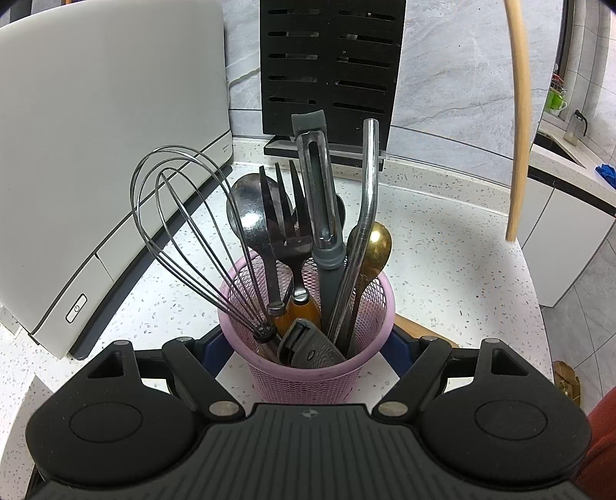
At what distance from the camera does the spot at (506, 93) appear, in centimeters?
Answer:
21.9
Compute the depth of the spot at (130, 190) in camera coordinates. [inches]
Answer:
8.2
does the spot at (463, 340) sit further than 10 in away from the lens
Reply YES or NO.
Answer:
NO
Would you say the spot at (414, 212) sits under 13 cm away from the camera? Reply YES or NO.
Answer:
NO
